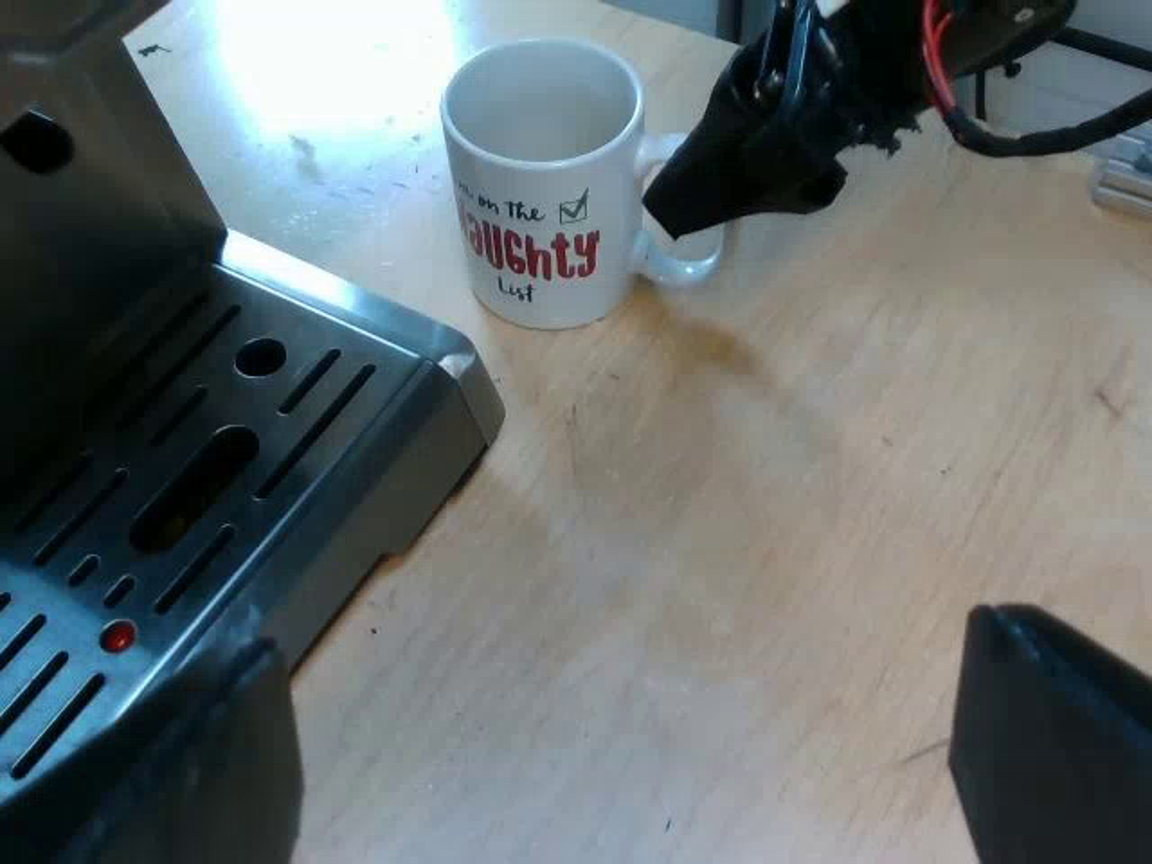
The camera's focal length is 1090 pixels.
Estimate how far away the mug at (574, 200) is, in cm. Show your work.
Real span ≈ 11.7 cm
Endpoints: (521, 42), (611, 310)
Span in pixels = √((611 − 521)² + (310 − 42)²) = 283 px
Depth = focal length × real span ÷ span in pixels = 1090 × 11.7 ÷ 283 = 45.1 cm
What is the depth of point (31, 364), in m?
0.388
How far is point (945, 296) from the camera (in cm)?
49.5
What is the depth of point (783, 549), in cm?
42.1
